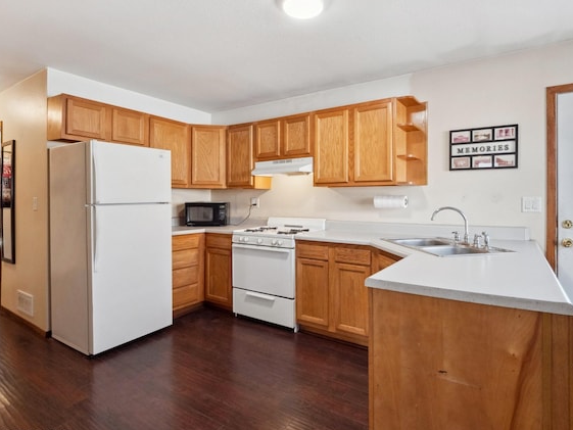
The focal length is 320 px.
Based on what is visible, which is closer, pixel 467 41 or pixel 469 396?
pixel 469 396

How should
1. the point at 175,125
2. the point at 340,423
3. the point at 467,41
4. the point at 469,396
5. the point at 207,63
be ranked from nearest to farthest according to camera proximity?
the point at 469,396, the point at 340,423, the point at 467,41, the point at 207,63, the point at 175,125

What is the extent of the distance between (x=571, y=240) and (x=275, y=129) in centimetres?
272

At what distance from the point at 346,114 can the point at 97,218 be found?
2.23m

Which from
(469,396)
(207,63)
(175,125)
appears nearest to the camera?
(469,396)

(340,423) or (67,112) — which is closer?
(340,423)

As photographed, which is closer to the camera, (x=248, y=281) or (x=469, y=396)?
(x=469, y=396)

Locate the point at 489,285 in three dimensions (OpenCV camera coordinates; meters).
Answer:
(0.74, 0.26, 1.15)

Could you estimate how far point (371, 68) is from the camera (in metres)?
2.77

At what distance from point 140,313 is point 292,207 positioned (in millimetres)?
1826

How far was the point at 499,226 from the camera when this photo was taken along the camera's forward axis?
246 centimetres

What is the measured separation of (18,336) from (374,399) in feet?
10.4

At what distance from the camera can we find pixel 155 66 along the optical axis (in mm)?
2787

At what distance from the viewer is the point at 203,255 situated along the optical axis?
359 cm

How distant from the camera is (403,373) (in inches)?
47.3

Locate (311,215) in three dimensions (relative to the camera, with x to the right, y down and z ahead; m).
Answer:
(0.28, -0.01, 3.55)

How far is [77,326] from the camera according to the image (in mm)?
2627

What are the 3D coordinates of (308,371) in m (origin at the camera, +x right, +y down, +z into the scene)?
(0.16, 1.10, 2.30)

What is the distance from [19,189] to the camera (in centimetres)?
327

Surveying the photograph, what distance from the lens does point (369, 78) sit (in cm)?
299

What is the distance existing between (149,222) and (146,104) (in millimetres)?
1553

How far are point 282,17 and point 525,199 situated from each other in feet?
7.27

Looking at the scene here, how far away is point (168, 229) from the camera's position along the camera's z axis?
3.00 m
